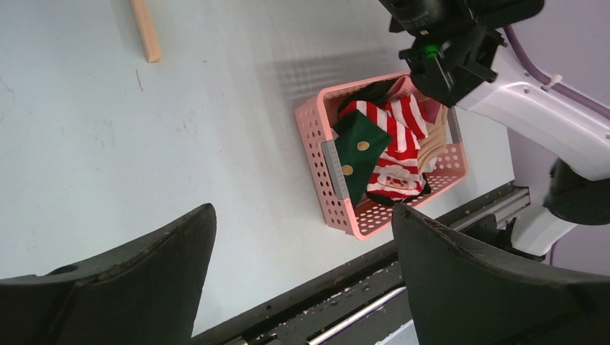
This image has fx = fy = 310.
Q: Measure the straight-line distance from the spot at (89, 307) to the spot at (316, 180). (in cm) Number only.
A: 40.8
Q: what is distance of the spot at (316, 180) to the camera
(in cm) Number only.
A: 46.6
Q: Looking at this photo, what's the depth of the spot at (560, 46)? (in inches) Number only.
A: 29.2
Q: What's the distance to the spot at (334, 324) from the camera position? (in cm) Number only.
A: 49.0
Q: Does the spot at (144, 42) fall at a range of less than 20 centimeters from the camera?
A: No
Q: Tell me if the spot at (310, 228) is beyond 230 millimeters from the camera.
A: Yes
